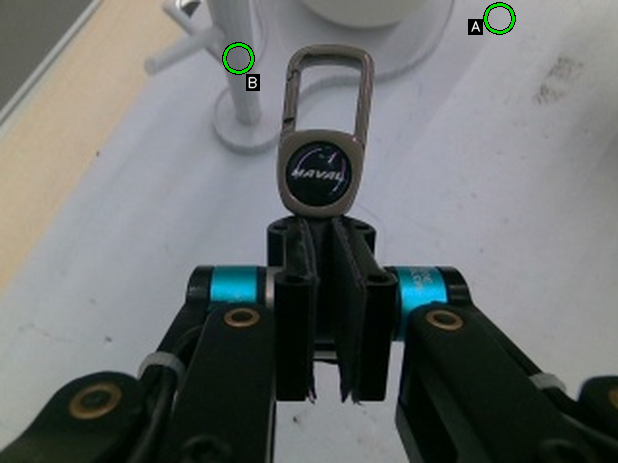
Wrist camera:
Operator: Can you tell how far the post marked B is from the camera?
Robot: 23 cm
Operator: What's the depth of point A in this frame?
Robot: 37 cm
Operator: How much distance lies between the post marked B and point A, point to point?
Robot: 26 cm
